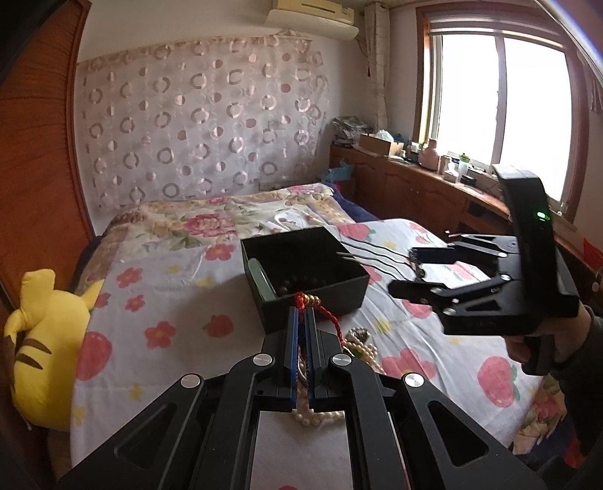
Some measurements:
depth of point (176,254): 0.4 metres.
3D distance between point (364,69) and point (169,187): 2.3 metres.
straight-line distance point (448,99) to point (212,356): 2.3 metres.
point (169,187) z distance from camera: 1.8 metres.
point (212,356) range from camera: 0.2 metres.
point (448,99) z distance from camera: 1.3 metres.
